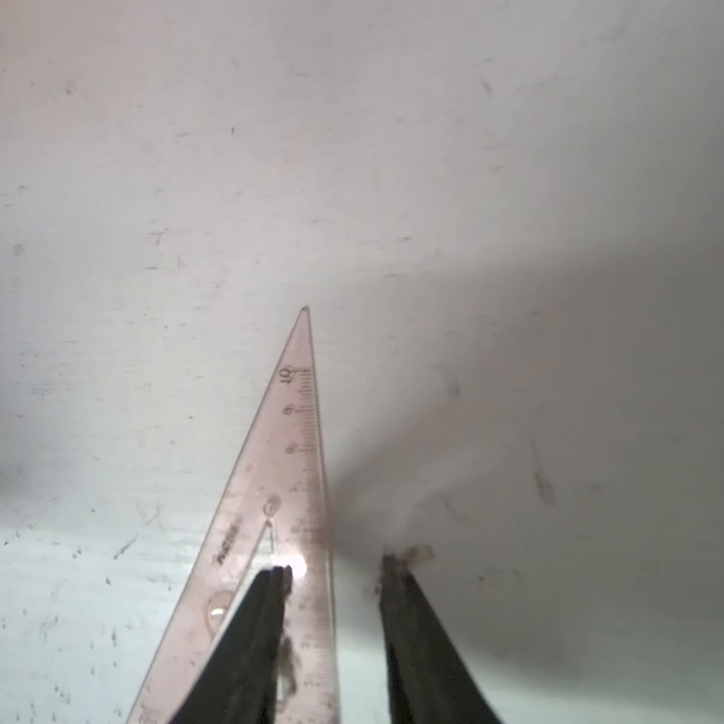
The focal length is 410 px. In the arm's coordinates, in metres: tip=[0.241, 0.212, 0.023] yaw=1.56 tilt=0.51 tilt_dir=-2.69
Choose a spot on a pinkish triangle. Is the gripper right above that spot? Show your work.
Pinkish triangle: pixel (286, 476)
Where the gripper would land: (344, 554)
Error right in the image ≈ -0.016 m
Error up in the image ≈ 0.019 m
Image right, in the arm's axes = (cos(yaw), sin(yaw)) = (cos(1.56), sin(1.56)) = (0.011, 1.000)
Image up, in the arm's axes = (-sin(yaw), cos(yaw)) = (-1.000, 0.011)
Move = error right × image right + error up × image up = -0.016 × (0.011, 1.000) + 0.019 × (-1.000, 0.011) = (-0.019, -0.016) m
Goal = tip + move = (0.241, 0.212) + (-0.019, -0.016) = (0.222, 0.196) m
Length of the move = √((-0.019)² + (-0.016)²) = 0.025 m
Lined up (within 0.02 m)? 0.025 ≥ 0.02, so no
